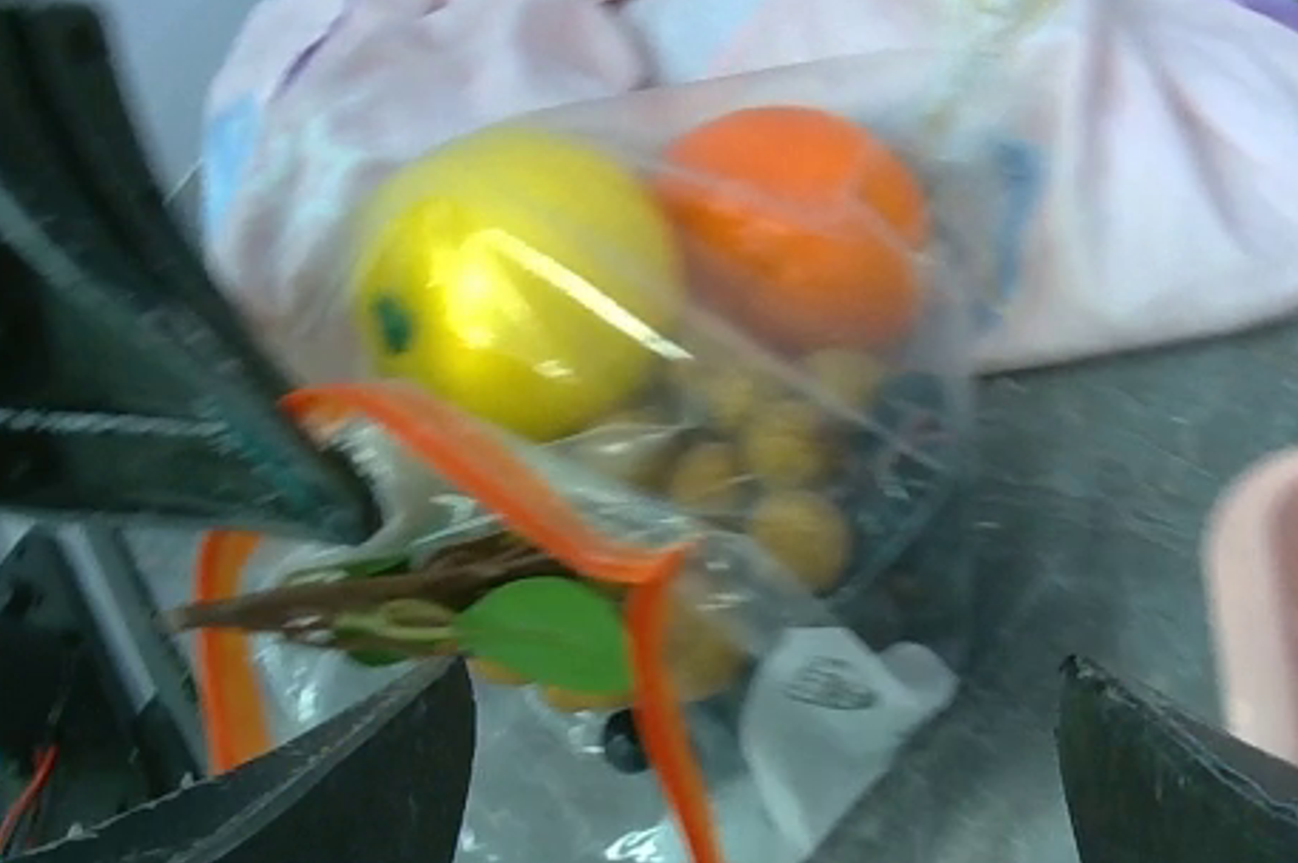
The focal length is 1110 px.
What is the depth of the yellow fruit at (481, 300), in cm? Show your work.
Actual size ≈ 7.7 cm
Opposite edges: (368, 348), (667, 224)
Size in pixels = sqrt((667 - 368)^2 + (348 - 224)^2) = 324 px
Depth = focal length * actual size / size in pixels = 1110 * 7.7 / 324 = 26.4 cm
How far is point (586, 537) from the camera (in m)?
0.208
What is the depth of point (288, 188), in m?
0.365
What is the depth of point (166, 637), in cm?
47.6
